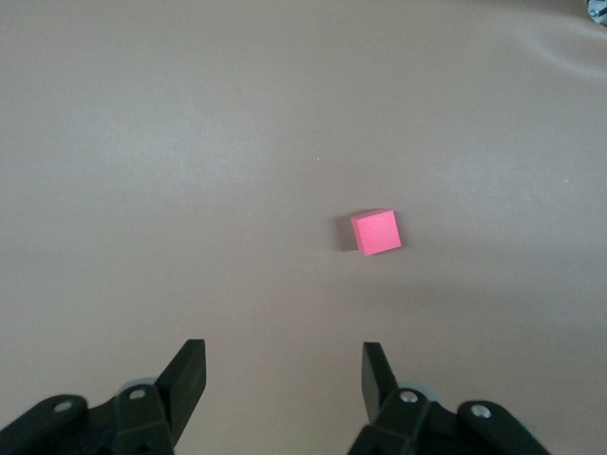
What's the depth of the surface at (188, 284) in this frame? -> The distance from the camera to the surface at (188, 284) is 64.1 centimeters.
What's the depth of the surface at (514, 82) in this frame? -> The distance from the camera to the surface at (514, 82) is 61.4 centimeters.
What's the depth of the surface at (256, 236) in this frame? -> The distance from the camera to the surface at (256, 236) is 63.4 centimeters.
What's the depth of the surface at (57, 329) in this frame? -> The distance from the camera to the surface at (57, 329) is 64.4 centimeters.
